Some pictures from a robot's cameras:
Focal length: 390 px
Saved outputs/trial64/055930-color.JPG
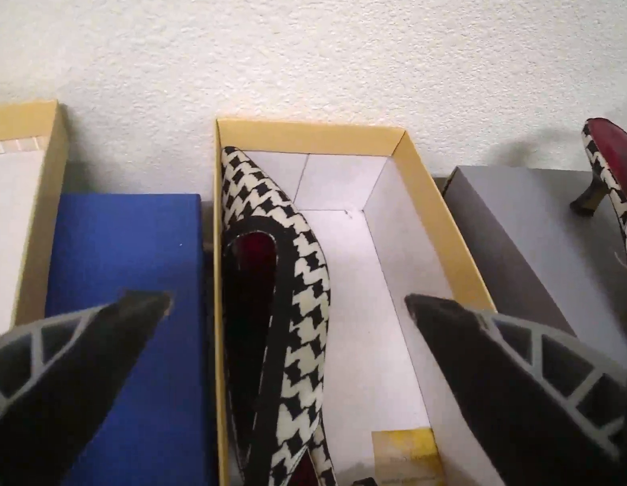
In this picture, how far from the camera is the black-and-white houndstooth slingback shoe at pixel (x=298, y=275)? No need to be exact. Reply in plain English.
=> About 207 mm from the camera.
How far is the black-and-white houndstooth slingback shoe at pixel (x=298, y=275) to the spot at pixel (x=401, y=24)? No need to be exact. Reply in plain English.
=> Just about 172 mm.
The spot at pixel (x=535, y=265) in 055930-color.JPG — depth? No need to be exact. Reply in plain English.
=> Depth: 218 mm.
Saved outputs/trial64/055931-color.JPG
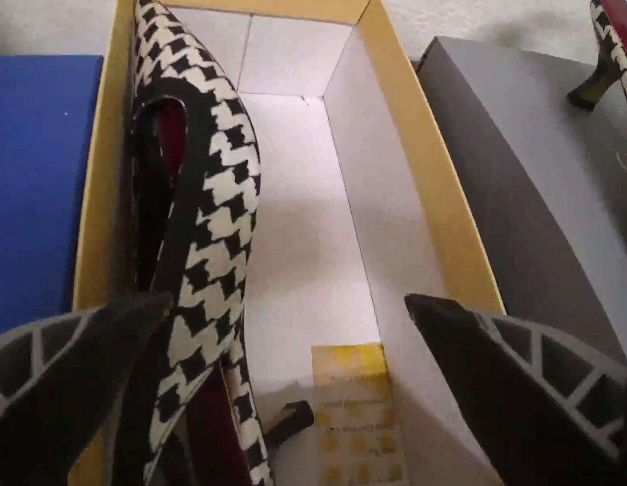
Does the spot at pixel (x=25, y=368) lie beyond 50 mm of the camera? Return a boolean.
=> True
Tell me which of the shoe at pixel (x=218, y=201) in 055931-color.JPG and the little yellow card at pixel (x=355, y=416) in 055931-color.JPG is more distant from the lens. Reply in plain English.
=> It would be the little yellow card.
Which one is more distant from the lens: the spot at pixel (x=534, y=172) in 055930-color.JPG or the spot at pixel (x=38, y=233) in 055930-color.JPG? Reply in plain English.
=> It would be the spot at pixel (x=534, y=172) in 055930-color.JPG.
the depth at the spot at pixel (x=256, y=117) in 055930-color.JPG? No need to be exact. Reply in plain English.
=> About 269 mm from the camera.
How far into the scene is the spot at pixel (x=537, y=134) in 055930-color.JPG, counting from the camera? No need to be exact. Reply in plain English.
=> Estimated at 335 mm.
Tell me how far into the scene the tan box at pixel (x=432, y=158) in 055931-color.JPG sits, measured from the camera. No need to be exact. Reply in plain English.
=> Estimated at 175 mm.
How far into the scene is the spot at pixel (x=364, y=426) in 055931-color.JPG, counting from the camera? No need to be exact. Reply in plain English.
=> Roughly 207 mm from the viewpoint.
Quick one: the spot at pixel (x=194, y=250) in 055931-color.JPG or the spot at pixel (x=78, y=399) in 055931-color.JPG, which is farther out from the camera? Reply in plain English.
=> The spot at pixel (x=194, y=250) in 055931-color.JPG is the farther one.
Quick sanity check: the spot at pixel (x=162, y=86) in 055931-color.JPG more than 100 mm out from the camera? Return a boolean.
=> True
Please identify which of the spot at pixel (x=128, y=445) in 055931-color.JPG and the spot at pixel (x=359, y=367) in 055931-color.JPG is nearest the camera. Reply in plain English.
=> I'd say the spot at pixel (x=128, y=445) in 055931-color.JPG.
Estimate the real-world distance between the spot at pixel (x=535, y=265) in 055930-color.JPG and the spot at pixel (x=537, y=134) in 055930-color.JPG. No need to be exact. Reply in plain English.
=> Straight line: 177 mm.
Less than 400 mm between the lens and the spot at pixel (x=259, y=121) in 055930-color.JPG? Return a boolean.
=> True
